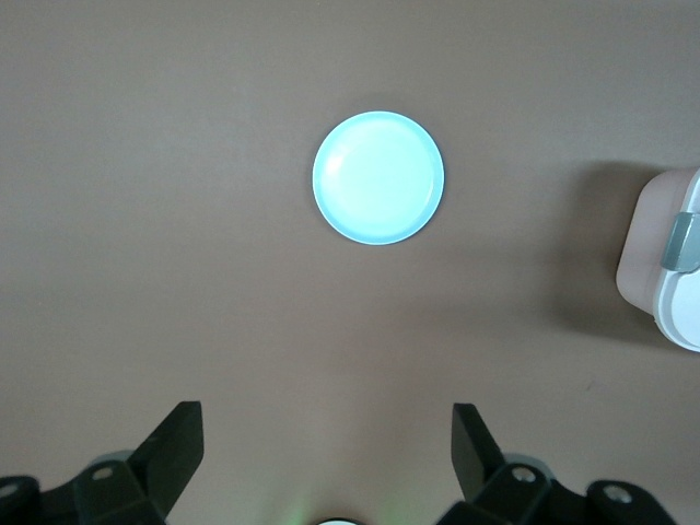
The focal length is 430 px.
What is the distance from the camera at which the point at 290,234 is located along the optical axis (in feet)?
2.09

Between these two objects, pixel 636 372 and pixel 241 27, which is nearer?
pixel 241 27

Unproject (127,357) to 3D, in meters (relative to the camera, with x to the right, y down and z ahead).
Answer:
(-0.366, 0.145, 0.682)

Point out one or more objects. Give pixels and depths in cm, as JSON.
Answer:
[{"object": "blue plate", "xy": [380, 177], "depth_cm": 61.0}]

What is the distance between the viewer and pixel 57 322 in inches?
26.63

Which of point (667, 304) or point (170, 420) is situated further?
point (667, 304)

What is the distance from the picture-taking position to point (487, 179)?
0.61m

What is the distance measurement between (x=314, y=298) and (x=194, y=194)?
0.781 ft

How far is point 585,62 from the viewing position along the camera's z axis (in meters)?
0.58

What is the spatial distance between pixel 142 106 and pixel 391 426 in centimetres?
61.6

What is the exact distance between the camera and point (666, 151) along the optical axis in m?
0.59

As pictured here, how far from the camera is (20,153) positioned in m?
0.63

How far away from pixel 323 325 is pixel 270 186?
0.736ft

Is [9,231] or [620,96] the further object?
[9,231]

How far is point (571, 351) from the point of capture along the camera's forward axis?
2.121 feet

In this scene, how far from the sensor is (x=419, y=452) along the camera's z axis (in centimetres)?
68.6

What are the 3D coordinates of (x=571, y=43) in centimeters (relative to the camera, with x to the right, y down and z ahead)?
(29.7, -30.6, 57.3)

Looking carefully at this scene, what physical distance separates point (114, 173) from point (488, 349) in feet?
2.06
